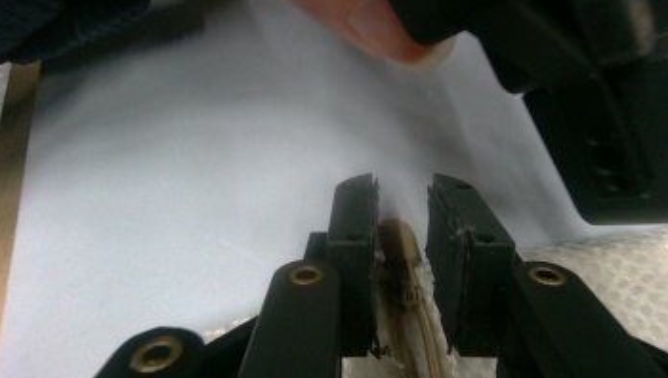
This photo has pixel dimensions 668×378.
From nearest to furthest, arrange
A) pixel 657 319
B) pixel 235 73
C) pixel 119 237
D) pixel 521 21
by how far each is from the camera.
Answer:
pixel 521 21 < pixel 657 319 < pixel 119 237 < pixel 235 73

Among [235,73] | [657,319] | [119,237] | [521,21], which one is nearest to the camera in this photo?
[521,21]

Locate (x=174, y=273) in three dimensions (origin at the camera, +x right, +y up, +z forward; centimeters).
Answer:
(-4.2, -2.3, 11.3)

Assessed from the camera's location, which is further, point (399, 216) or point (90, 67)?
point (90, 67)

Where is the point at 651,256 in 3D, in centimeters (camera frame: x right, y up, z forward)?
(8.3, -1.8, 10.3)

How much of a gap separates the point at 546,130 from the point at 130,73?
0.131 metres

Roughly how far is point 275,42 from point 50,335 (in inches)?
4.29

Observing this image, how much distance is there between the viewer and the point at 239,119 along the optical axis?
134 mm

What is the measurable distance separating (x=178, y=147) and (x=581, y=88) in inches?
4.30

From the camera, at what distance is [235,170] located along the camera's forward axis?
125mm

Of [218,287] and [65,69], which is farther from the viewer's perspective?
[65,69]

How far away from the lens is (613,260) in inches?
4.05

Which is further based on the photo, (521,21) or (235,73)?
(235,73)

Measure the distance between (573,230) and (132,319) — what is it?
0.397 ft

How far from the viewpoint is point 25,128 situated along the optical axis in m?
0.153

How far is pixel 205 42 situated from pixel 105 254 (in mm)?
78

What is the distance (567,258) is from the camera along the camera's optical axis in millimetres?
104

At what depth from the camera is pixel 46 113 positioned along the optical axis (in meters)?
0.137

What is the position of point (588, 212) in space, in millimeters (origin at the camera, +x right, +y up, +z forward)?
(50, -5, 79)

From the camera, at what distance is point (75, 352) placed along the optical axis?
0.105 meters

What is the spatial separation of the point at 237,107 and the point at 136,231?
1.90 inches

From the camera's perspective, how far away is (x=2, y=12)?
4.06 inches

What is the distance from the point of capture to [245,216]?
11.9cm
